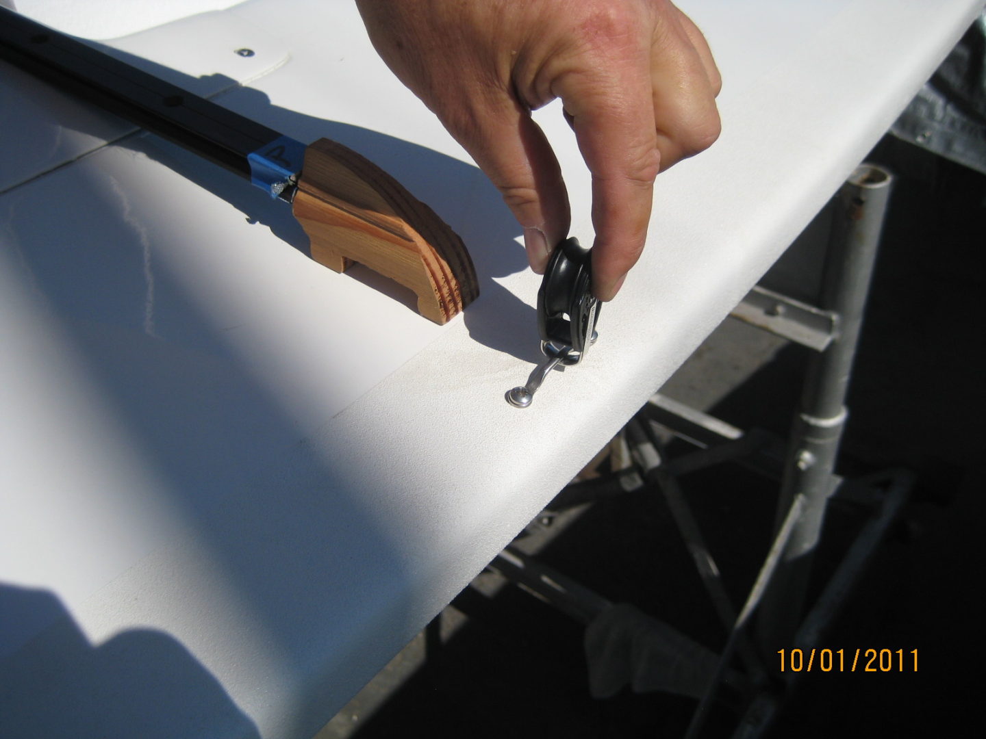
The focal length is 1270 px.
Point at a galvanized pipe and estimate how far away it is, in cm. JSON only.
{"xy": [824, 397], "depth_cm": 166.4}
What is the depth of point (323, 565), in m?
0.840
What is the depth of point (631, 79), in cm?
87.2
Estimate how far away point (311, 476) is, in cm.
88.1
